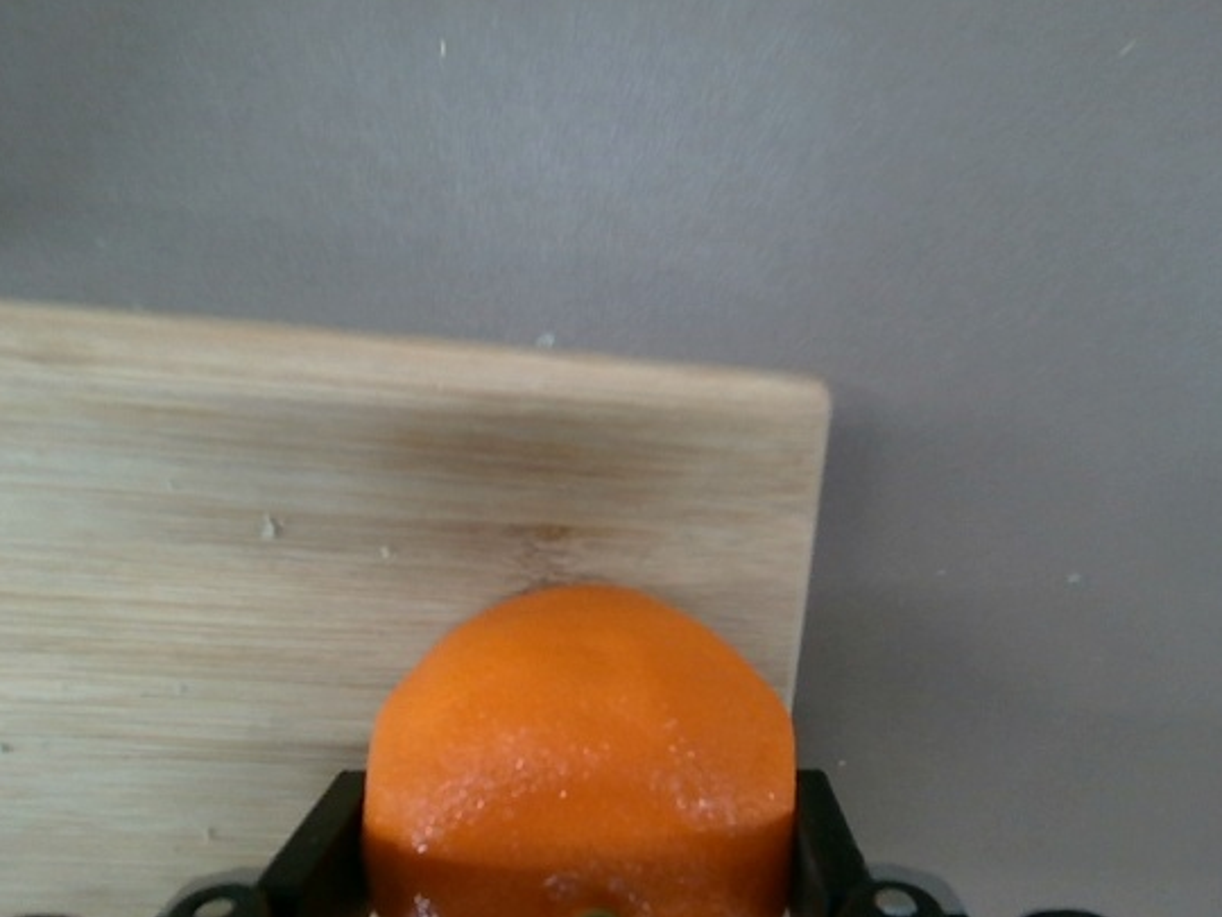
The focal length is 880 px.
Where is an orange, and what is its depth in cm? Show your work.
Position in the image: (580, 809)
Edge pixels: (367, 795), (793, 795)
Size in pixels = 793 - 367 = 426 px
Actual size ~ 6.6 cm
Distance from the camera = focal length * actual size / size in pixels = 880 * 6.6 / 426 = 13.6 cm
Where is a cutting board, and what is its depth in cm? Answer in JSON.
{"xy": [193, 533], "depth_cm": 17.3}
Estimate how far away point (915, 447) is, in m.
0.197
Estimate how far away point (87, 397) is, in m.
0.167
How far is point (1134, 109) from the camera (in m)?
0.188
